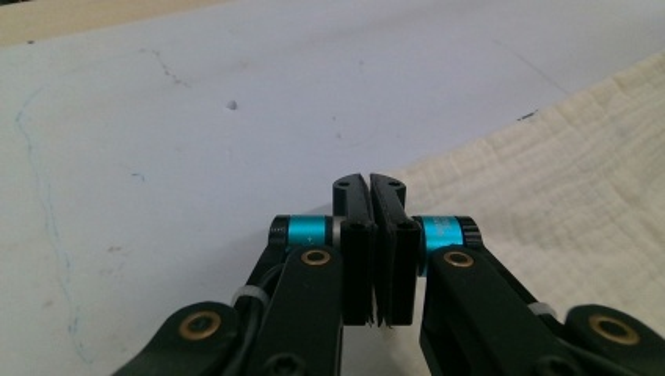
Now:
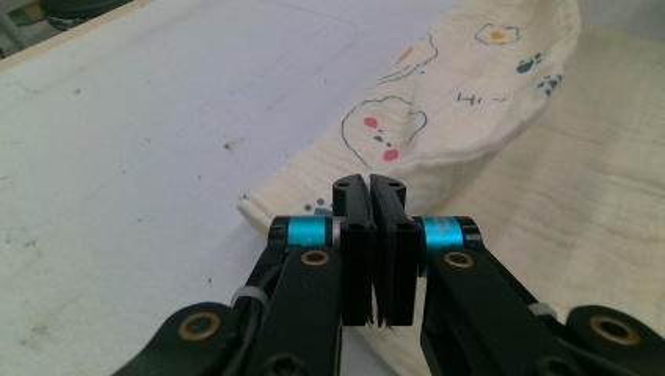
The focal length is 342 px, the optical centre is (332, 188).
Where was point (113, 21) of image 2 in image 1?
out of view
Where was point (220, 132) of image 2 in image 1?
hidden
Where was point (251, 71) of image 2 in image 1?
[489, 183]
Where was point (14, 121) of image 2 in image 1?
[142, 126]
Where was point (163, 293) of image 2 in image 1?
out of view
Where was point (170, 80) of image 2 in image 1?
[367, 146]
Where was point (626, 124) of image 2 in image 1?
out of view
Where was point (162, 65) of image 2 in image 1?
[357, 107]
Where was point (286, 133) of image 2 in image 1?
hidden
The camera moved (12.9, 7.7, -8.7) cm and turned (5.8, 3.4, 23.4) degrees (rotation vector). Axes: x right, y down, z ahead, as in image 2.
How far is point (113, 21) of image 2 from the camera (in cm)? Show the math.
Same point in image 1: out of view, so can't triangulate
Depth by eye ≈ 34.4 cm
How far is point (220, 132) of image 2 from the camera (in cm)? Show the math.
Same point in image 1: hidden, so can't triangulate
Depth by eye ≈ 22.3 cm
